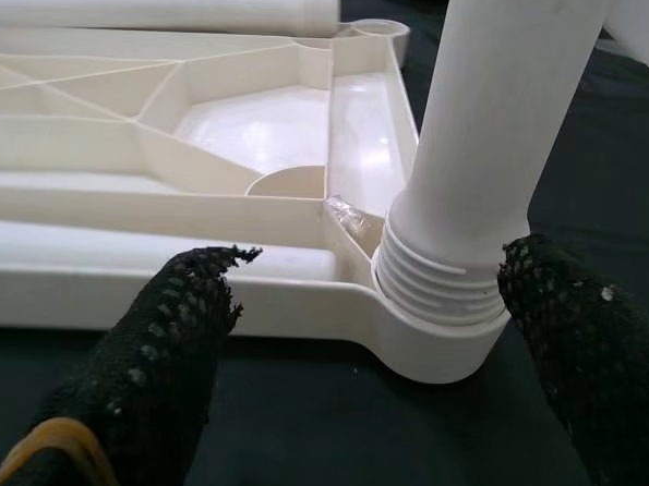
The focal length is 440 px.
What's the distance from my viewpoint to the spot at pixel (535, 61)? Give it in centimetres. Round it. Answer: 9 centimetres
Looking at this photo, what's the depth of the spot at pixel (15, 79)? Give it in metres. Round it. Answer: 0.30 metres
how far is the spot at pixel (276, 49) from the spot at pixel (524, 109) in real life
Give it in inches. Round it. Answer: 10 inches
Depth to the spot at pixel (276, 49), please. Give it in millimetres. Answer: 316 millimetres
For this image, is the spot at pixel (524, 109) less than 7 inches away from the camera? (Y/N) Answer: Y
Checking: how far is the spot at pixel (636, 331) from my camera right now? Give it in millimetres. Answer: 64 millimetres
